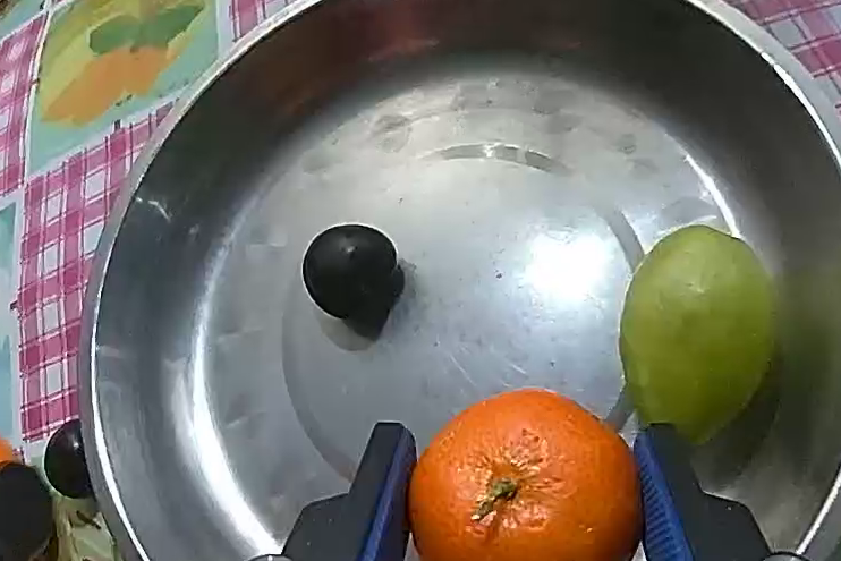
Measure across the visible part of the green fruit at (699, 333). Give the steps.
Physical size ≈ 3.8 cm
Edge pixels: (624, 305), (770, 360)
Apparent size = √((770 − 624)² + (360 − 305)²) = 156 px
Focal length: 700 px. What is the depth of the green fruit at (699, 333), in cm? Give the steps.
Depth = focal length × physical size / apparent size = 700 × 3.8 / 156 = 17.1 cm
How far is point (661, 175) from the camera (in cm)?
20.6
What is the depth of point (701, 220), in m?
0.20
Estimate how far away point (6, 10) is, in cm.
33.3
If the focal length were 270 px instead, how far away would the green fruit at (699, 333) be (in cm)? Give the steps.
Depth = focal length × physical size / apparent size = 270 × 3.8 / 156 = 6.6 cm
